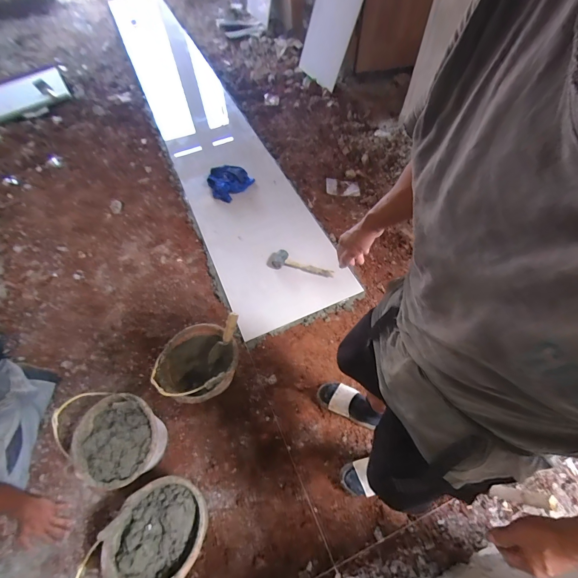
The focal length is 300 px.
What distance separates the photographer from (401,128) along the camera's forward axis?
191.0 centimetres

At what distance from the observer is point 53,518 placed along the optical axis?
0.978 m

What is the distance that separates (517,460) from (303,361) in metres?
0.920

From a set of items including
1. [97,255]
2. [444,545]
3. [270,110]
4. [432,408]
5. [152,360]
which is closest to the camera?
[432,408]

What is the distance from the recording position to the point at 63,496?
1010mm

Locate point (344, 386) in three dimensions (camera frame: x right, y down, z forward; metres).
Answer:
(0.214, 0.380, 1.150)

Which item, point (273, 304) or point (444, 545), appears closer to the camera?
point (444, 545)

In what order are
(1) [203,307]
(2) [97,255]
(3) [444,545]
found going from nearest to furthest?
1. (3) [444,545]
2. (1) [203,307]
3. (2) [97,255]

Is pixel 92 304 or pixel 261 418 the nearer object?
pixel 261 418

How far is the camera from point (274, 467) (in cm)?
106.9

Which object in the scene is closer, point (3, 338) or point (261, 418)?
point (261, 418)

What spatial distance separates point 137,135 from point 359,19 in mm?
1770

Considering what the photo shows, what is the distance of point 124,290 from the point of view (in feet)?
4.819

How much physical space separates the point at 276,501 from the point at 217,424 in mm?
331

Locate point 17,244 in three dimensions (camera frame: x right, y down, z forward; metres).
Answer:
(-1.535, -0.254, 1.672)

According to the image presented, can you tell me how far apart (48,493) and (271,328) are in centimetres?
99.3

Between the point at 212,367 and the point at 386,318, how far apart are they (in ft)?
2.566

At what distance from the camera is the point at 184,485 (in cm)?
87.5

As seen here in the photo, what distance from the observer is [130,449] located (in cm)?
92.9

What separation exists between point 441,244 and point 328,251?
4.074 ft

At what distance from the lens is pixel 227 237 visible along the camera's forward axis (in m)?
1.576

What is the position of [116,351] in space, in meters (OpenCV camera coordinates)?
(-0.761, 0.277, 1.303)

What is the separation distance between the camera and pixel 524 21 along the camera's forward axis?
183mm
